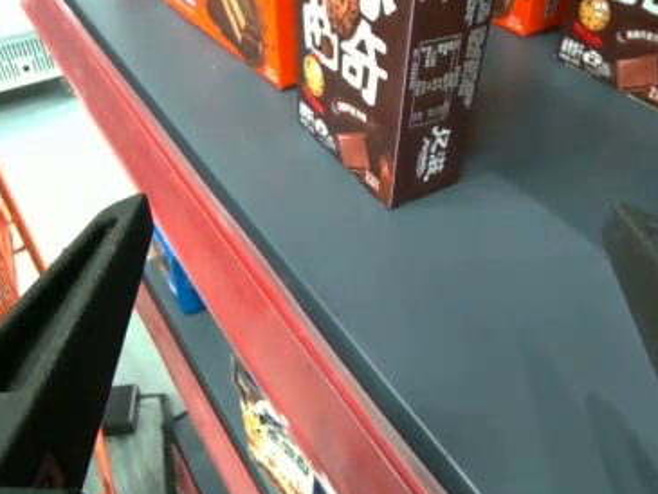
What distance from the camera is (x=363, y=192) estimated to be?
31.2 centimetres

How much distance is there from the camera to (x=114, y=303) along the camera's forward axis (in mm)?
104

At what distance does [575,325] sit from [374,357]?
0.089m

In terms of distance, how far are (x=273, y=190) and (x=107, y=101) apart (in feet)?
0.542

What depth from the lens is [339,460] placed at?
243 millimetres

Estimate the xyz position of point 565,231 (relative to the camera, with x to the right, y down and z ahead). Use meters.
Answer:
(0.117, -0.008, 0.288)

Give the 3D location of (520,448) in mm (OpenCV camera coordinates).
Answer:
(70, 73, 214)

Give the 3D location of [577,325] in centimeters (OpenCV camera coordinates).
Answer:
(10.7, 3.4, 25.1)

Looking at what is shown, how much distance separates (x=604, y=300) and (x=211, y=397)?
0.450 m

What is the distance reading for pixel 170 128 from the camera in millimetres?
361

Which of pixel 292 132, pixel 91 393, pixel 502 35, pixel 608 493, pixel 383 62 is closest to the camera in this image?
pixel 91 393

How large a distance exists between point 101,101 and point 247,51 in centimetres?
10.9

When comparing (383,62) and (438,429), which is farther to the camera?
(383,62)

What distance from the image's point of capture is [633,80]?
368 millimetres

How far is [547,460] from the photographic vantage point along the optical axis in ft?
0.692

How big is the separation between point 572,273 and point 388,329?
93 mm

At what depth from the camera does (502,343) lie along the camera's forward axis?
24.4 centimetres

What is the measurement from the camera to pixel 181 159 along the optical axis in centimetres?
32.0

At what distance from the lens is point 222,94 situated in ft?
1.241

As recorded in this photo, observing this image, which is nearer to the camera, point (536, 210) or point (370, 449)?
point (370, 449)

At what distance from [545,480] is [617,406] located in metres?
0.045

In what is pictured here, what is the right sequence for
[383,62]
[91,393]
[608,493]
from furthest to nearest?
[383,62]
[608,493]
[91,393]
